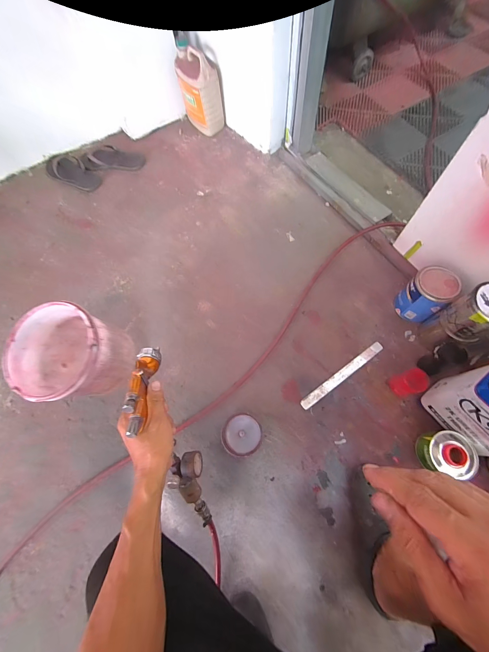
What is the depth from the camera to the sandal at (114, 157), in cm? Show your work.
Opposite edges: (82, 157), (145, 158)
Real span parallel to the image plane ~ 25.4 cm
Span in pixels = sqrt((145 - 82)**2 + (158 - 157)**2) = 63 px
Focal length ~ 270 px
Distance = focal length * real span / span in pixels = 270 * 25.4 / 63 = 108.9 cm
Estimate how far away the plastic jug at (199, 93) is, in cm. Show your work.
Opposite edges: (188, 44), (212, 136)
Real span parallel to the image plane ~ 36.7 cm
Span in pixels = sqrt((212 - 188)**2 + (136 - 44)**2) = 95 px
Distance = focal length * real span / span in pixels = 270 * 36.7 / 95 = 104.3 cm
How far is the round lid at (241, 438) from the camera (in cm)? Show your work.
Opposite edges: (242, 413), (242, 457)
Real span parallel to the image plane ~ 11.1 cm
Span in pixels = 457 - 413 = 44 px
Distance = focal length * real span / span in pixels = 270 * 11.1 / 44 = 68.1 cm
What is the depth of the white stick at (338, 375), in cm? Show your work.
Opposite edges: (301, 407), (381, 344)
Real span parallel to the image plane ~ 27.9 cm
Span in pixels = sqrt((381 - 301)**2 + (407 - 344)**2) = 102 px
Distance = focal length * real span / span in pixels = 270 * 27.9 / 102 = 73.9 cm
